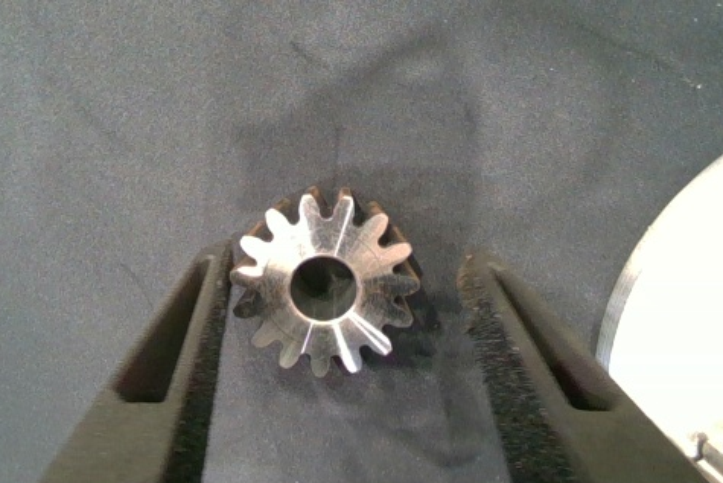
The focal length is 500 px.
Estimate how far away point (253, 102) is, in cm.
12.4
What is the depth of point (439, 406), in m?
0.14
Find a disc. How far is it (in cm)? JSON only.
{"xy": [694, 337], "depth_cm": 12.4}
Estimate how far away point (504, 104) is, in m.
0.12
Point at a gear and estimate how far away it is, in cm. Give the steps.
Position in the image: (337, 310)
Endpoints: (300, 198), (356, 371)
Size in pixels = √((356 − 300)² + (371 − 198)²) = 182 px
Actual size ≈ 4.2 cm
Distance = focal length × actual size / size in pixels = 500 × 4.2 / 182 = 11.5 cm
